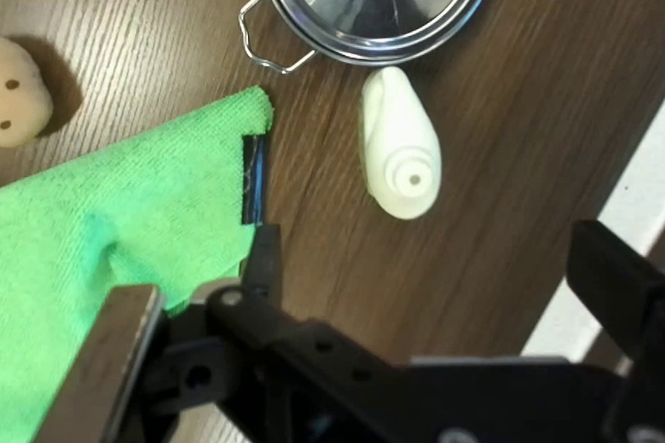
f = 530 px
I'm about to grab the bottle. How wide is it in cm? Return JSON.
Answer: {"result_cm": 3.4}
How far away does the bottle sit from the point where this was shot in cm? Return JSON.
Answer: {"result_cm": 22.1}
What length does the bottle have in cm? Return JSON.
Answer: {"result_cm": 6.9}
